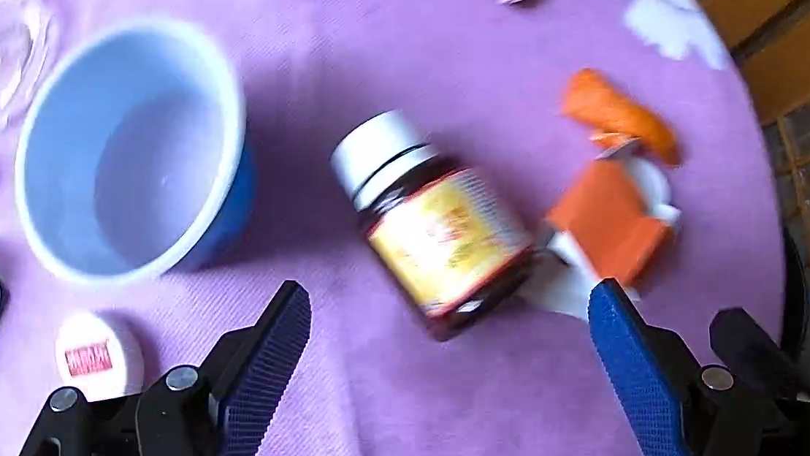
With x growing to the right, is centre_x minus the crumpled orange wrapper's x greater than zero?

No.

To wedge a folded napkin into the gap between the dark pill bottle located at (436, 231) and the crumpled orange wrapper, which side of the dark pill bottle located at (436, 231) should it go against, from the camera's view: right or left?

Right.

